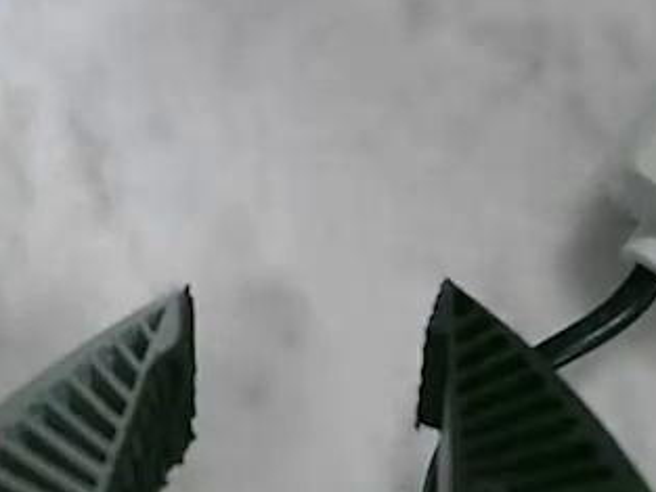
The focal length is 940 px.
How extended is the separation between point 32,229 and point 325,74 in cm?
6.5

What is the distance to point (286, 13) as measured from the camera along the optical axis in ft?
0.591

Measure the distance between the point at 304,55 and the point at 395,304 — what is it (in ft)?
0.165

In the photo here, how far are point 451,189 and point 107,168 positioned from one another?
66mm

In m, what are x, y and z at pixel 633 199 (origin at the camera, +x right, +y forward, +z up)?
(0.047, 0.149, 0.007)

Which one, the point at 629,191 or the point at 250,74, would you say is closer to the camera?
the point at 629,191

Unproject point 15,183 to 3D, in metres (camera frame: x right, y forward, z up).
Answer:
(-0.062, 0.184, 0.012)

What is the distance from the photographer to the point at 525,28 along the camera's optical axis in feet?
0.562

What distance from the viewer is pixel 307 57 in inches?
7.00

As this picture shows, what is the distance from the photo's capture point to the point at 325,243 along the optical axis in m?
0.171

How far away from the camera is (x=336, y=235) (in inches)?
6.72

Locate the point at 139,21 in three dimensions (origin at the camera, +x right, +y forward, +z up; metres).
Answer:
(-0.038, 0.186, 0.045)

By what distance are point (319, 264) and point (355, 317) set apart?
1.1cm

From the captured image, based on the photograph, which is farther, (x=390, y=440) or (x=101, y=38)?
(x=101, y=38)

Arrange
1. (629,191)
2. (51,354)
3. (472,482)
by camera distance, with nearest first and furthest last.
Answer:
(472,482) → (629,191) → (51,354)

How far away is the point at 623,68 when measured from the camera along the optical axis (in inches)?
6.57

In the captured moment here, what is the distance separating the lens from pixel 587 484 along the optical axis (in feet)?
0.313

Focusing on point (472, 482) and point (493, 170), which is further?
point (493, 170)

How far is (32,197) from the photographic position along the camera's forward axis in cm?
18.3

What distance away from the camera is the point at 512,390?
0.108 metres

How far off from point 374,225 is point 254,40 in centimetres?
4.4

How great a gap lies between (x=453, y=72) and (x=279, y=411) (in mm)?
68

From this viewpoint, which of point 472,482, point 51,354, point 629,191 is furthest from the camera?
point 51,354
